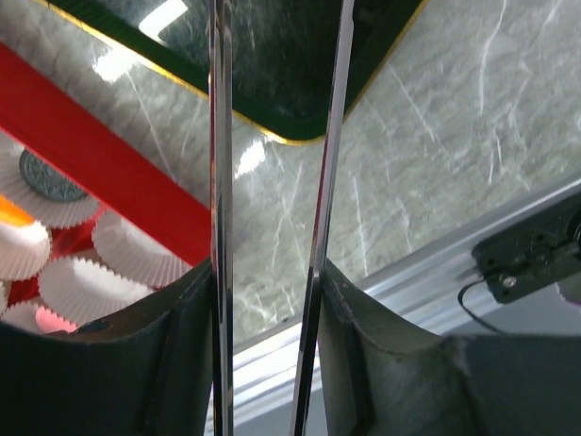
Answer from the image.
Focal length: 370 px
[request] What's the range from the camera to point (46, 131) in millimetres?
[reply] 195 mm
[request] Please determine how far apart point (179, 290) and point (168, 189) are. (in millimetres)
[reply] 162 mm
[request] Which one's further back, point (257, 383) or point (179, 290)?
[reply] Point (257, 383)
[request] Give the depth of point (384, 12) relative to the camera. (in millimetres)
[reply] 212 mm
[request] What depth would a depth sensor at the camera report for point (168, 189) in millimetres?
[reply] 249 mm
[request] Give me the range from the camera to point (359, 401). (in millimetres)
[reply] 61 mm
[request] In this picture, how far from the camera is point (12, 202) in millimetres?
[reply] 236 mm
